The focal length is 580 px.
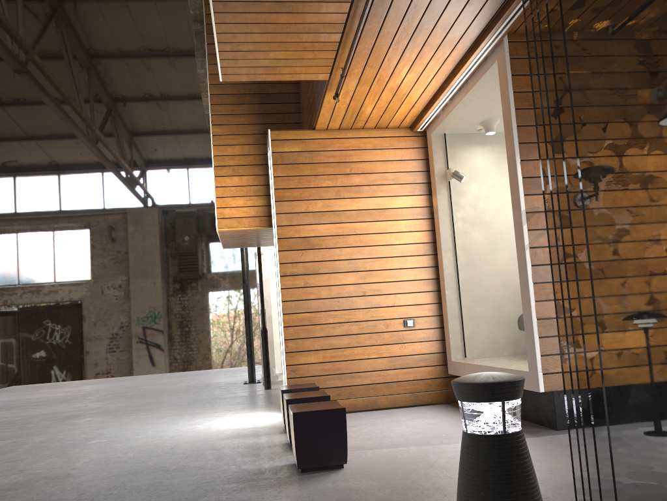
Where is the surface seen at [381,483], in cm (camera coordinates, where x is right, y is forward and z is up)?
(28, 331, -117)

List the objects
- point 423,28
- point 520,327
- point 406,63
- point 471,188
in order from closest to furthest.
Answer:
point 423,28 < point 406,63 < point 520,327 < point 471,188

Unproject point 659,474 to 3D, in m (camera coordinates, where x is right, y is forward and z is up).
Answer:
(0.96, 1.70, -0.57)

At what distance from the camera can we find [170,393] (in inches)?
392

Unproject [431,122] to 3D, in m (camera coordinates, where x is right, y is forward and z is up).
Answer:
(1.05, 6.17, 1.67)

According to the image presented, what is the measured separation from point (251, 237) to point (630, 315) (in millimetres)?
6577

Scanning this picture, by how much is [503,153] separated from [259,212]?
3.02 m

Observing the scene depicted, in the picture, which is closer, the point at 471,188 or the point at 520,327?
the point at 520,327

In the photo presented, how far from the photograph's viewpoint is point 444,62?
489 cm

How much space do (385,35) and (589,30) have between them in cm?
279

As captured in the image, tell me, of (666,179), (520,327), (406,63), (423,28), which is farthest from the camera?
(520,327)

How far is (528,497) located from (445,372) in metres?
4.28

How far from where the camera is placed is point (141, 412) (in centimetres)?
750

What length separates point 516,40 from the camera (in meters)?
4.46

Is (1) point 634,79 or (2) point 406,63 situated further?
(2) point 406,63

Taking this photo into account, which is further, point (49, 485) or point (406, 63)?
point (406, 63)

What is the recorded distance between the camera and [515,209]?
4426mm

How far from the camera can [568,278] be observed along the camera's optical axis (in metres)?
1.86

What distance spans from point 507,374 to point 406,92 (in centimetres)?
396

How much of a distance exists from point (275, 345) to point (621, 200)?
868 cm

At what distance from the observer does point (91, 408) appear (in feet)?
27.9

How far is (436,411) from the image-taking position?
5.78 metres

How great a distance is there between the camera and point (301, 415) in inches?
144
